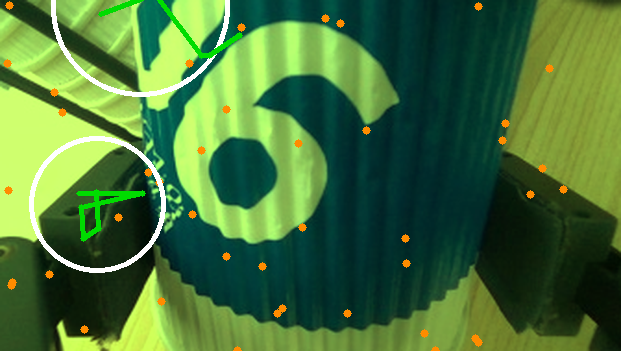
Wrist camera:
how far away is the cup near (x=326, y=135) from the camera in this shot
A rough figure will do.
The depth is 6 cm.

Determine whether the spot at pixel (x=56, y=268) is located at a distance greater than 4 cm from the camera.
Yes

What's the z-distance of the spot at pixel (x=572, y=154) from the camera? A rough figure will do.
13 cm, roughly.

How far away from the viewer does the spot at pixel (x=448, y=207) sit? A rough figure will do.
Its depth is about 7 cm.

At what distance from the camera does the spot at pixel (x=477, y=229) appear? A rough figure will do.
Roughly 8 cm from the viewpoint.

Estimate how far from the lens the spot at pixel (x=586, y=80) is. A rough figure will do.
It's roughly 13 cm from the lens.

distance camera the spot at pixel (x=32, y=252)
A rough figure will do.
Roughly 7 cm from the viewpoint.

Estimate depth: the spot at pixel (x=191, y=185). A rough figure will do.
6 cm or so.

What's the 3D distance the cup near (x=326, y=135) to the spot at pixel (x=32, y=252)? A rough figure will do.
~5 cm

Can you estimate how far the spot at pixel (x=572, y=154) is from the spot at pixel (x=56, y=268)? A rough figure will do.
Around 14 cm.

